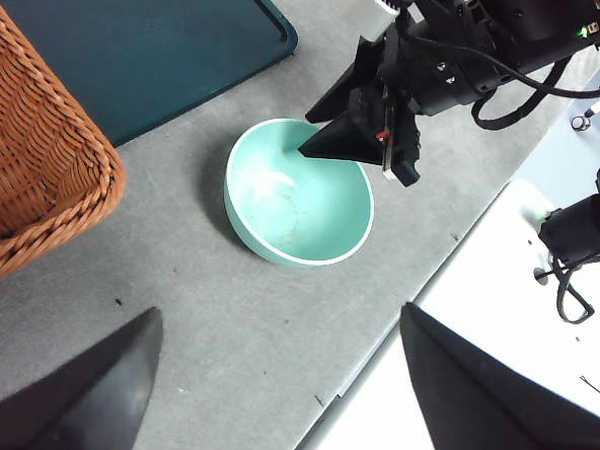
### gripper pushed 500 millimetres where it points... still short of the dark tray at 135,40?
Nope

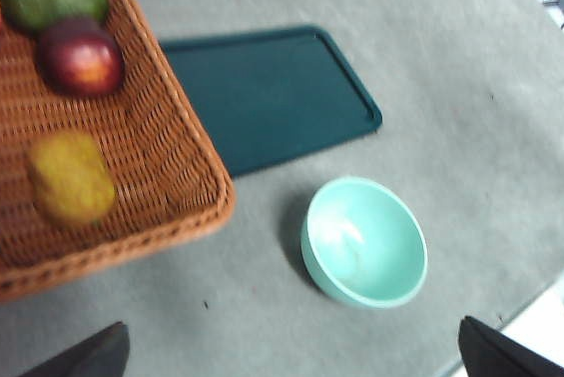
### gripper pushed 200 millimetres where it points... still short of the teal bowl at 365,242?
Yep

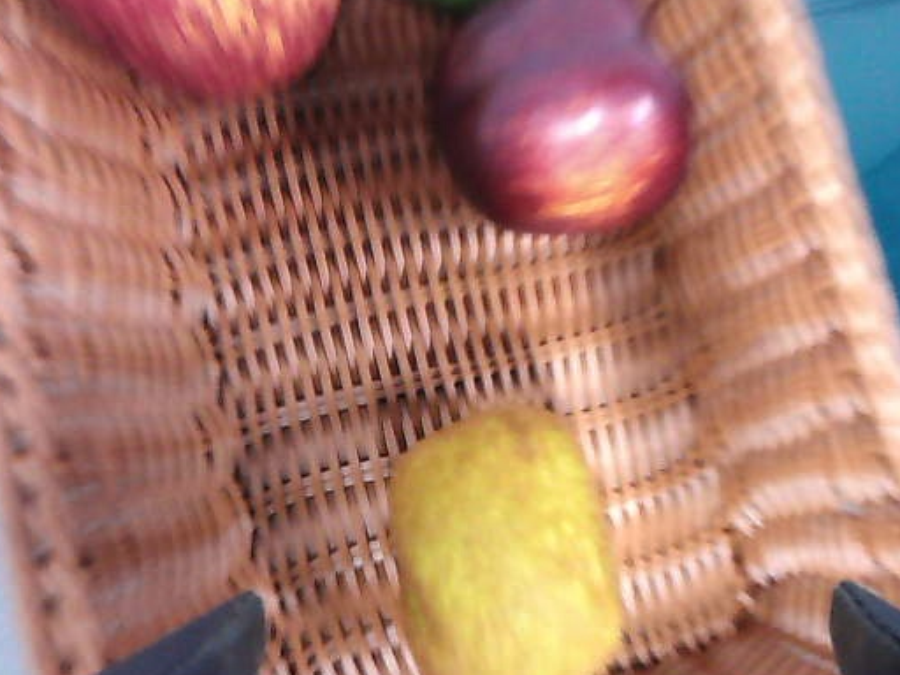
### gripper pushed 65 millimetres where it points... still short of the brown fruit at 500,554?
Nope

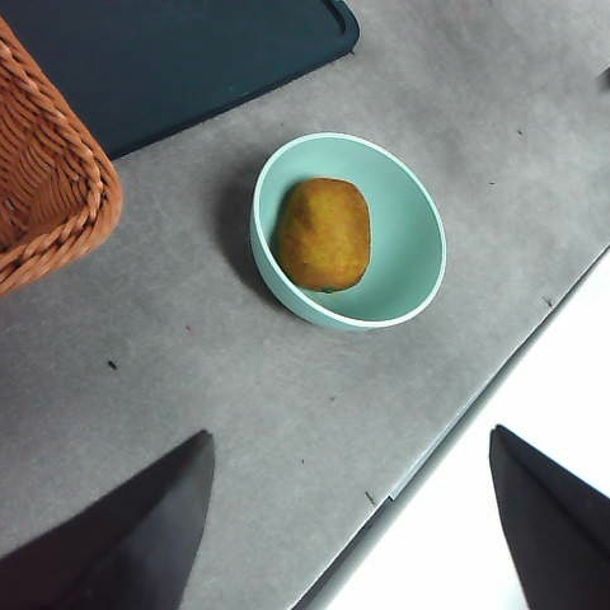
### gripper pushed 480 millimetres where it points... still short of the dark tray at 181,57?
Nope

